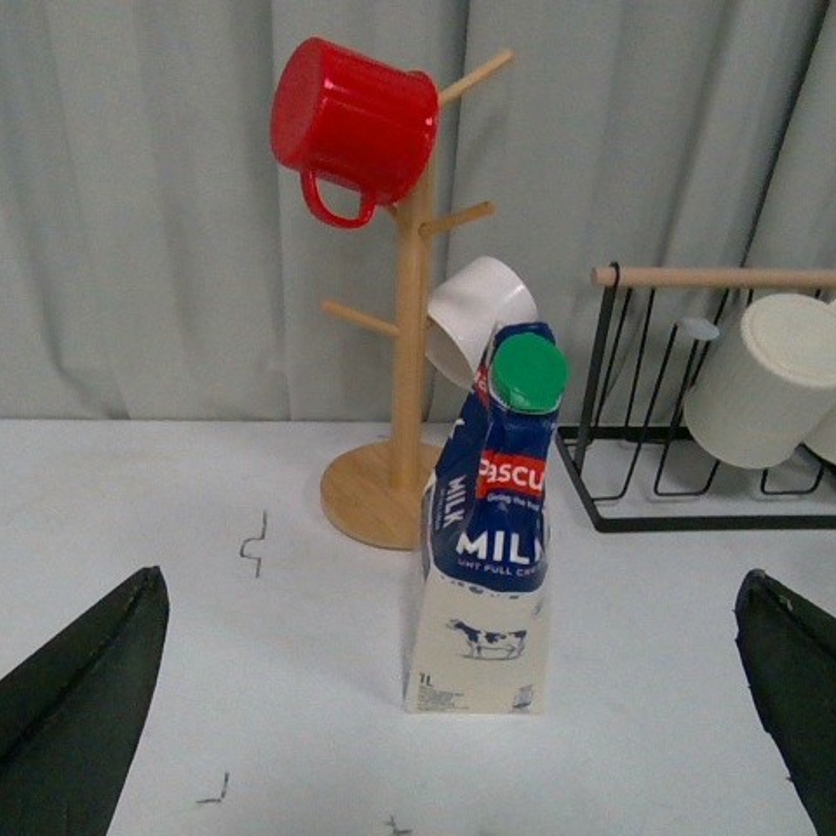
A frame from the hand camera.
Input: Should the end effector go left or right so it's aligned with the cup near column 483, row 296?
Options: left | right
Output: right
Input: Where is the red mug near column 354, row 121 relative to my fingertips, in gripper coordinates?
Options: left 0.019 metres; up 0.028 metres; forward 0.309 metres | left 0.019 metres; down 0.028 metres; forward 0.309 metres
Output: left 0.019 metres; up 0.028 metres; forward 0.309 metres
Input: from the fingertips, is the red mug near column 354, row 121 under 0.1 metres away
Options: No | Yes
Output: No
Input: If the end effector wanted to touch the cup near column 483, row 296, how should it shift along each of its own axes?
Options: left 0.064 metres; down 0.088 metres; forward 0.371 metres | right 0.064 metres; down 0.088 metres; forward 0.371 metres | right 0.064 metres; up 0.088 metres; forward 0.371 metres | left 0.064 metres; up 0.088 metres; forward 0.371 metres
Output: right 0.064 metres; down 0.088 metres; forward 0.371 metres
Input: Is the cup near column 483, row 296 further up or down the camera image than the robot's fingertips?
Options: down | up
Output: up
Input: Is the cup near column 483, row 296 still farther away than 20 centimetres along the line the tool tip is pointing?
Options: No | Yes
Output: Yes
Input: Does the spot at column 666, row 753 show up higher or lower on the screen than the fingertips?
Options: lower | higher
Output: lower
